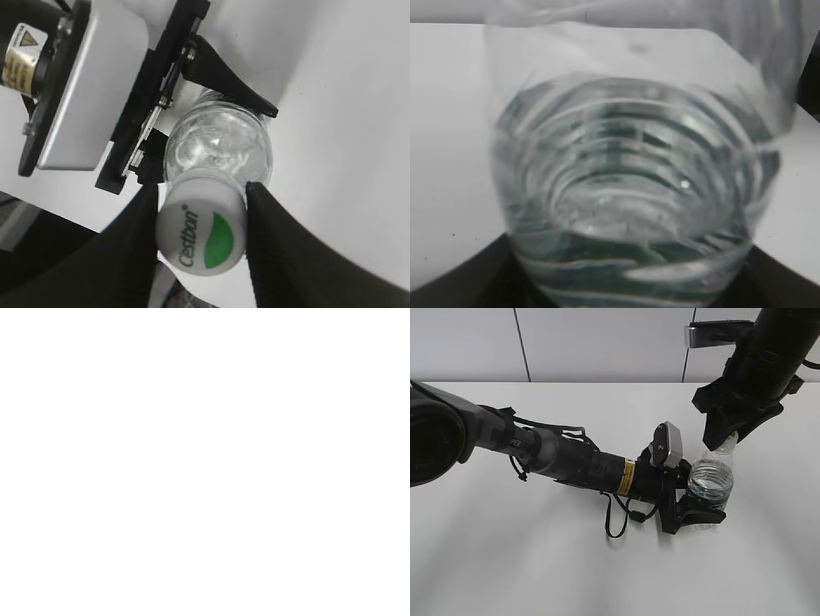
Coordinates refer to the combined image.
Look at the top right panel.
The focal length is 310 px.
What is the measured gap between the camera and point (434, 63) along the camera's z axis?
1.142 feet

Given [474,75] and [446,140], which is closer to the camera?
[446,140]

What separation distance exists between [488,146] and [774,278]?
203 millimetres

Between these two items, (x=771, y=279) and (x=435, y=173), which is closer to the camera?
(x=771, y=279)

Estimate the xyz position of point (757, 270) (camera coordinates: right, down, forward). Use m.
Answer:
(0.034, 0.030, 0.075)

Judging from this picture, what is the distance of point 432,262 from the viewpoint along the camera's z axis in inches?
5.89

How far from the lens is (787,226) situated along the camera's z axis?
18.2 centimetres

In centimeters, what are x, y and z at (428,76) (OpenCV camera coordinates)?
(-18.8, -6.8, 32.1)

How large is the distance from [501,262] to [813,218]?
0.182 metres

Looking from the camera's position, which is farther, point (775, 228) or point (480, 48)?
point (480, 48)

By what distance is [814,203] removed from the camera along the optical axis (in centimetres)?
19.8

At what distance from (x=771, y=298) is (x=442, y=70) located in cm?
35.9

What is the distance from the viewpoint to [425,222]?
0.168m

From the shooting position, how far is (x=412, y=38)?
415 mm

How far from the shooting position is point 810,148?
249 millimetres

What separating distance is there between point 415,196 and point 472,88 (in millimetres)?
145

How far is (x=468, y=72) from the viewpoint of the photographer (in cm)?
33.1
